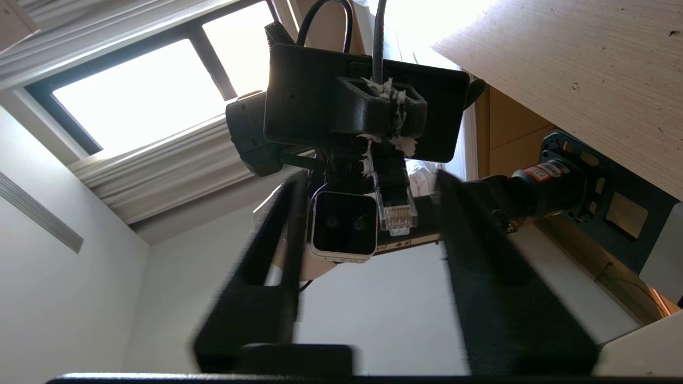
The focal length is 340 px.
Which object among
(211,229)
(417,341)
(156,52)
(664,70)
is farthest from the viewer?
(211,229)

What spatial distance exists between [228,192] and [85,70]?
1.25 m

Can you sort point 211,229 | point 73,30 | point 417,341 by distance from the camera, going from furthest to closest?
point 211,229
point 73,30
point 417,341

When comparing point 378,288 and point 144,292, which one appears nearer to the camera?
point 378,288

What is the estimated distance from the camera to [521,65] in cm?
49.4

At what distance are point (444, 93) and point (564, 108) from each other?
0.34m

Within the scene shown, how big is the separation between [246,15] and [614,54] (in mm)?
2475

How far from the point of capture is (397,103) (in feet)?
0.41

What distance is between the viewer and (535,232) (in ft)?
6.50

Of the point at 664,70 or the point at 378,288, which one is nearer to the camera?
the point at 664,70

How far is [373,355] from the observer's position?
1693mm

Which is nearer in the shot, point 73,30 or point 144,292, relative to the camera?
point 73,30

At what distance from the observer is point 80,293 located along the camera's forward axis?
203.1 centimetres

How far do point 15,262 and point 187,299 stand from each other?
3.052ft

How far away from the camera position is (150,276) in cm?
263.9

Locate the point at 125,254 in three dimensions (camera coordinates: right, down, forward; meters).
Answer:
(-1.626, 0.459, 2.546)

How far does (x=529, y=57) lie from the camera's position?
472 mm

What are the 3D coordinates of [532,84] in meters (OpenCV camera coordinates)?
(0.270, -0.155, 0.487)

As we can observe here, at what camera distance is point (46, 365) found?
166.7 cm

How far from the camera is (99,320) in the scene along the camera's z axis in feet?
6.79

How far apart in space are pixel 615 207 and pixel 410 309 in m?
1.44

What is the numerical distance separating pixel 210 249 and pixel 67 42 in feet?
5.25

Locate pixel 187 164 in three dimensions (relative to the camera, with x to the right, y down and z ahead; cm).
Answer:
(-118.5, -22.1, 260.3)
